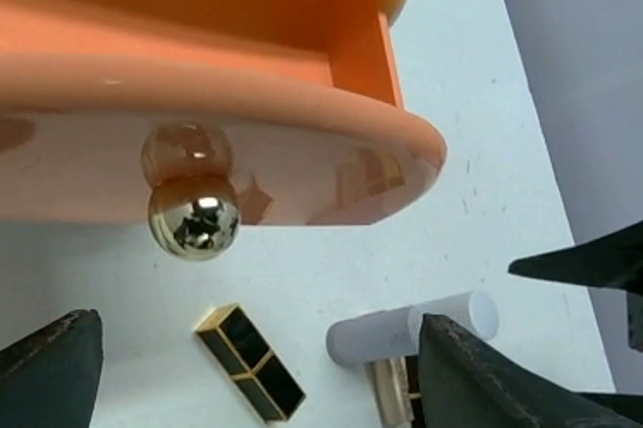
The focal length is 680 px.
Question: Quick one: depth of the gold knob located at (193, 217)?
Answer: Around 6.3 inches.

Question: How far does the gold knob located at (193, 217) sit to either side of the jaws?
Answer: Left: 0.6 inches.

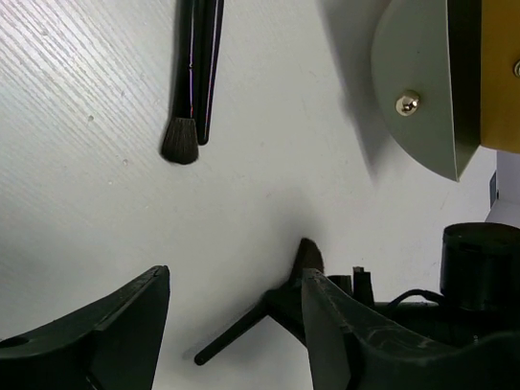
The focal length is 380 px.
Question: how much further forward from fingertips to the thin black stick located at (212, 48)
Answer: Around 6.8 inches.

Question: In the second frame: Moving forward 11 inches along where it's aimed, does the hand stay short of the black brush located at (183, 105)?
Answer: No.

